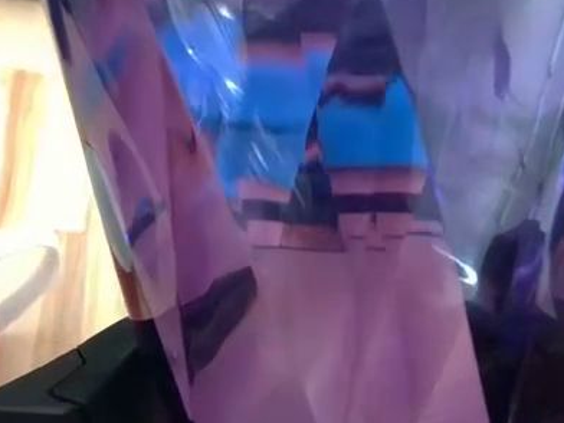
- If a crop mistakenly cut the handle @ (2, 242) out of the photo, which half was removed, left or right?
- Left
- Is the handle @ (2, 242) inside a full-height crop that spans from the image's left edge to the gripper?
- Yes
